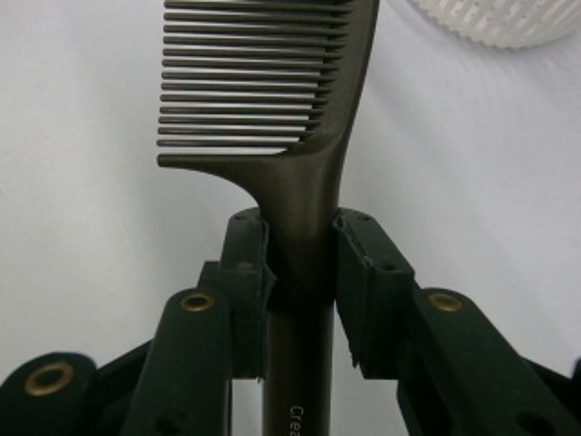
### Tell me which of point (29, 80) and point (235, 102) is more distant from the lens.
Point (29, 80).

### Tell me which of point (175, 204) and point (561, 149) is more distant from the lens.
Point (561, 149).

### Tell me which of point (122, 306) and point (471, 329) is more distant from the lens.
Point (122, 306).

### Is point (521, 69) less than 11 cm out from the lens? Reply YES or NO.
NO.

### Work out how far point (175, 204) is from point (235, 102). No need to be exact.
9 cm.

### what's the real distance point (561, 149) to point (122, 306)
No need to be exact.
21 cm.

